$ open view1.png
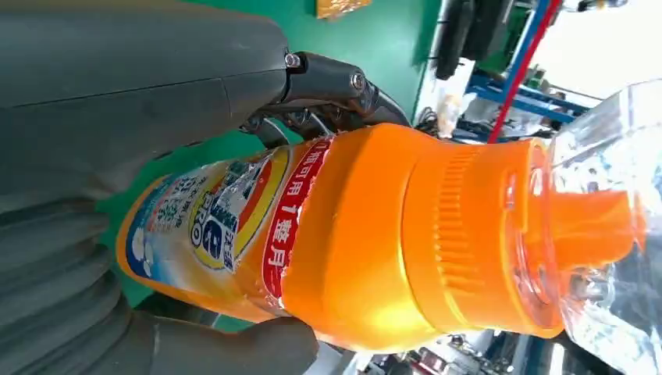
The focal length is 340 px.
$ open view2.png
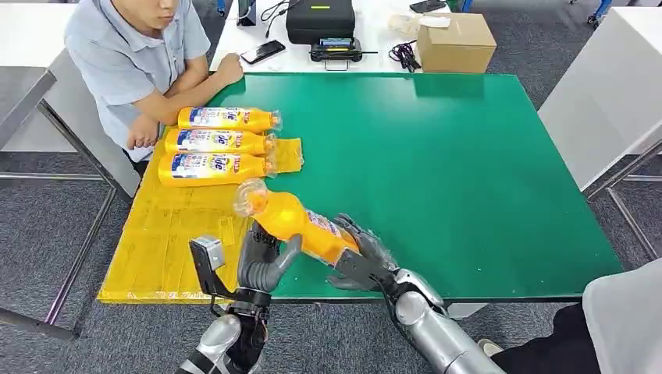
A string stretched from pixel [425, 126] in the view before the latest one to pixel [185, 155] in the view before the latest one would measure 58.4 cm.
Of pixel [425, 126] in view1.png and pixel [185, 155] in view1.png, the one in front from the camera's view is pixel [185, 155] in view1.png.
